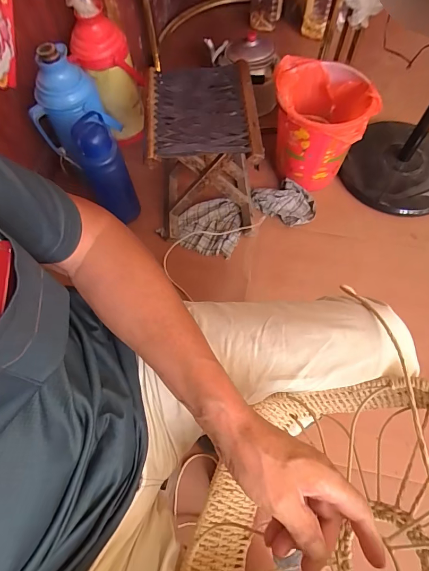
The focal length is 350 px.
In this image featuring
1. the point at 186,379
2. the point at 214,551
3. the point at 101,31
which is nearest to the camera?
the point at 186,379

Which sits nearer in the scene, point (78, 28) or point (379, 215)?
point (78, 28)

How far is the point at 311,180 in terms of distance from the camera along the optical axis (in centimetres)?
102.7

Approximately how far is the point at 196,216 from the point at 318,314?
27.24 inches

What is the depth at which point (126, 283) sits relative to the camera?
337 millimetres

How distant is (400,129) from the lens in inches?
42.75

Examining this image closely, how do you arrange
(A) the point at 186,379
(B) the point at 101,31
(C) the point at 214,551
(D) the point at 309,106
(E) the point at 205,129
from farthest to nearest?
(D) the point at 309,106 > (B) the point at 101,31 > (E) the point at 205,129 > (C) the point at 214,551 > (A) the point at 186,379

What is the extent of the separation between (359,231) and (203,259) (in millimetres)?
455

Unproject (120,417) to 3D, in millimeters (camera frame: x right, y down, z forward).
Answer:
(-95, 135, 355)

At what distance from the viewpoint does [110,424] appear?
13.77 inches

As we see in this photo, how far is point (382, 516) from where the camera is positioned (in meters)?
0.398

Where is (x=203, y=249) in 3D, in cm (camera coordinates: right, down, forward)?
(-3.0, -10.1, 99.3)

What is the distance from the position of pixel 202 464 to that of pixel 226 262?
0.506 m

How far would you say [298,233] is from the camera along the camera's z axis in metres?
1.002

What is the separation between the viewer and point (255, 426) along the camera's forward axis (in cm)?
30.4

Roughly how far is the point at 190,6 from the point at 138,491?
1.762m

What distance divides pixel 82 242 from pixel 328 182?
891mm

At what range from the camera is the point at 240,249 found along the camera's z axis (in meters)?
0.983

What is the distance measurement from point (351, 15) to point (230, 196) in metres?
0.539

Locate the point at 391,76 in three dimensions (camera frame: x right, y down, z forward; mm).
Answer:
(696, -821, 1369)

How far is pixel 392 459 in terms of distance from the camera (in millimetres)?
473

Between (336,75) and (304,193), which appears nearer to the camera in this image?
(336,75)
